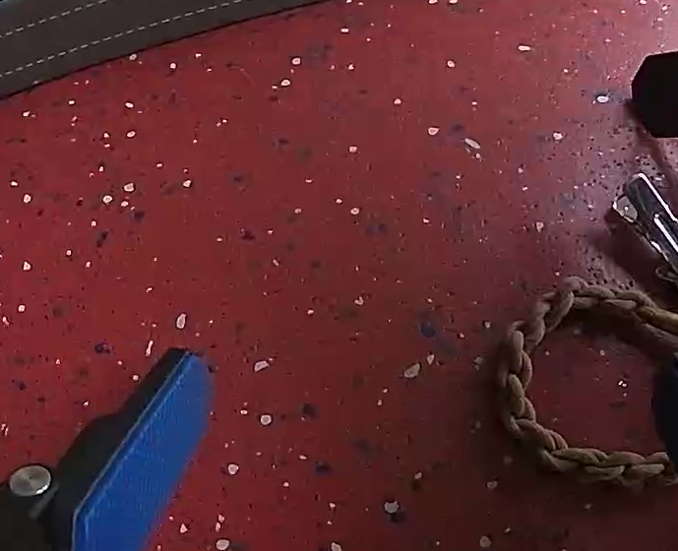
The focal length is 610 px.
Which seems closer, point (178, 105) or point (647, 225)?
point (647, 225)

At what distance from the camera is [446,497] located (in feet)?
0.398

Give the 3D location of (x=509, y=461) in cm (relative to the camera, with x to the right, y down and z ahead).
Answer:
(3.5, 4.1, 12.3)

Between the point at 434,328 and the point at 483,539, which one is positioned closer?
the point at 483,539

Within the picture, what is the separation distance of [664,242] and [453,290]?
5.4cm

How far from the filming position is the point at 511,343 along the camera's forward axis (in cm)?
12.7

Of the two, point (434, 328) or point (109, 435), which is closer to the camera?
point (109, 435)

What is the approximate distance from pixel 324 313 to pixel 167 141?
0.227 feet

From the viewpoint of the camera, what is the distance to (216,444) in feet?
0.424

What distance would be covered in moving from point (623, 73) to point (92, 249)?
0.165 meters

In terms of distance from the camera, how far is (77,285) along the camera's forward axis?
14.7cm

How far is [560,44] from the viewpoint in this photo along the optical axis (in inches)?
6.86

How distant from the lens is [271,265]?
147mm

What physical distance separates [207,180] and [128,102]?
42 mm

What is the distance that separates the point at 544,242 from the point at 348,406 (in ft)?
0.206

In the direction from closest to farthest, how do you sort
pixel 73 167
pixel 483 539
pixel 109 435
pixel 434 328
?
pixel 109 435
pixel 483 539
pixel 434 328
pixel 73 167

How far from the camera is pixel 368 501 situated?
12.2cm

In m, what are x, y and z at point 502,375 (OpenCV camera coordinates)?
(0.034, 0.022, 0.126)

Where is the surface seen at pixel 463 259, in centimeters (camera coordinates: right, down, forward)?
(3.0, -0.4, 14.5)

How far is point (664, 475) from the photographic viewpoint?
0.114 metres

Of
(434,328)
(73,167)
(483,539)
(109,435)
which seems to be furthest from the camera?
(73,167)

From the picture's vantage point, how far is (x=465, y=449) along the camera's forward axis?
0.125 m
